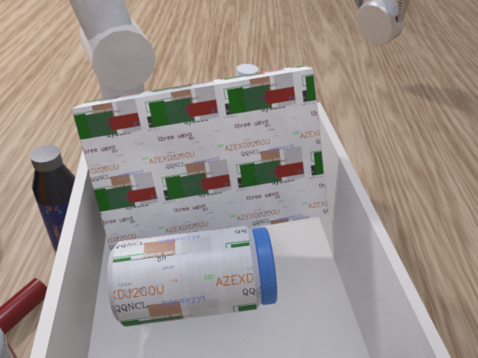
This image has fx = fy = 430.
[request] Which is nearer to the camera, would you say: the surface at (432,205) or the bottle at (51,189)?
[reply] the bottle at (51,189)
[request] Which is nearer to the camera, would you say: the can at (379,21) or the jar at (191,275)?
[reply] the jar
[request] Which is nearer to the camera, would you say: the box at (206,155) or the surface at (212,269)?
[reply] the surface at (212,269)
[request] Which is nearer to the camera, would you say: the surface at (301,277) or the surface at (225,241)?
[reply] the surface at (225,241)
